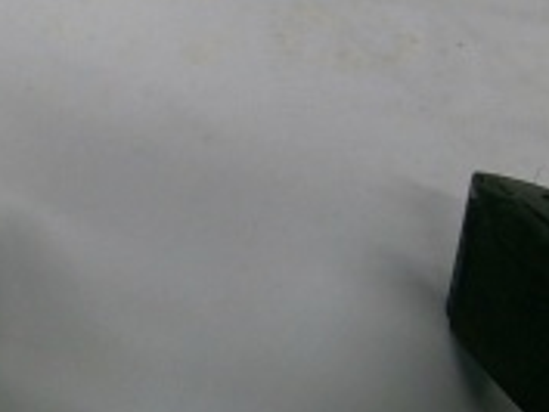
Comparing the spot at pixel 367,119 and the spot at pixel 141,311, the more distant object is the spot at pixel 367,119.
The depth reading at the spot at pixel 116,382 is 97 millimeters.
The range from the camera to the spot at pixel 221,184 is 114 millimeters.
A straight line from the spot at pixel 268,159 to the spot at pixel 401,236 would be 25 millimeters long.
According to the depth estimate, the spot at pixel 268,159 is 118 millimeters from the camera.
